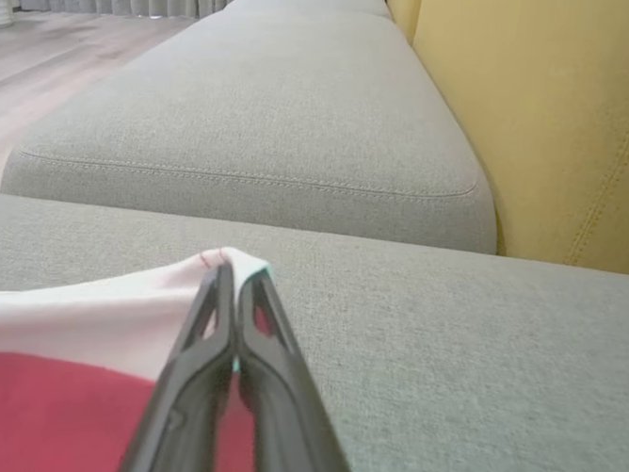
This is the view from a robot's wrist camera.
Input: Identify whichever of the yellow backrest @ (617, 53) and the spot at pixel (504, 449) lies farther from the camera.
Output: the yellow backrest @ (617, 53)
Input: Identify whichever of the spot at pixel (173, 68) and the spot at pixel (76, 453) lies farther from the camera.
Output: the spot at pixel (173, 68)
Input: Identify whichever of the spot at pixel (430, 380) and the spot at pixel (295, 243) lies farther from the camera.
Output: the spot at pixel (295, 243)
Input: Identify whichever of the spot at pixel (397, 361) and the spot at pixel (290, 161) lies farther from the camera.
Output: the spot at pixel (290, 161)
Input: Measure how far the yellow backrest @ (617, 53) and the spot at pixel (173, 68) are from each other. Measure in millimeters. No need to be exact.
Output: 537 millimetres
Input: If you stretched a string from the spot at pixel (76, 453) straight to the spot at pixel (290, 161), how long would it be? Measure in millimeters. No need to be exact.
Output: 378 millimetres
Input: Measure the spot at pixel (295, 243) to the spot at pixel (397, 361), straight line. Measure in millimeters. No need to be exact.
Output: 117 millimetres
